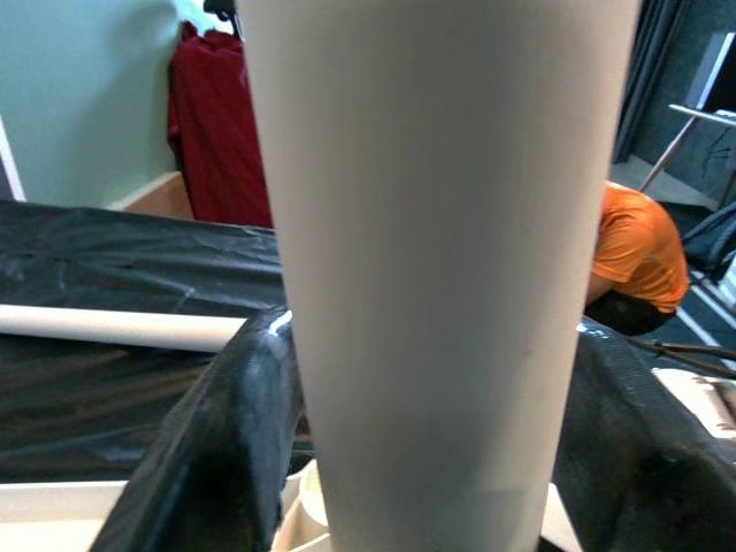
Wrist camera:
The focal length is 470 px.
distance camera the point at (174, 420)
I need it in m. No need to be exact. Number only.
0.06
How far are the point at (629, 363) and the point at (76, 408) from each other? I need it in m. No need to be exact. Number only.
0.43
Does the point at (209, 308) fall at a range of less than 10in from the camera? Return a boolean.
false
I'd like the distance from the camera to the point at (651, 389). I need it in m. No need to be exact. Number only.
0.06
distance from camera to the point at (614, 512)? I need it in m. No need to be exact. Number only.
0.06
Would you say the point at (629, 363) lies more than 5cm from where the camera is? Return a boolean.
true
